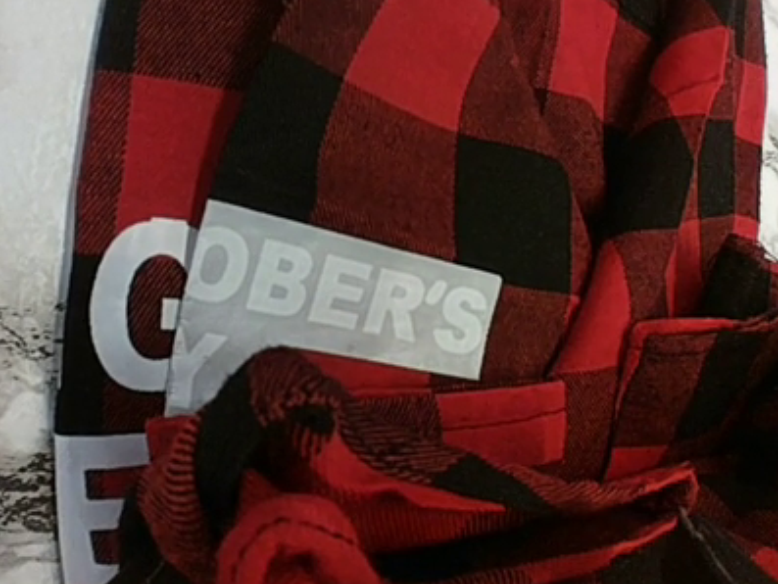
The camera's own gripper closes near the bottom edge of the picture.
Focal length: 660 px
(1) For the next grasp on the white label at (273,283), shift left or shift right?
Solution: left
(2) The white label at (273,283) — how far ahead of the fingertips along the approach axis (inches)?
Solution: 2.3
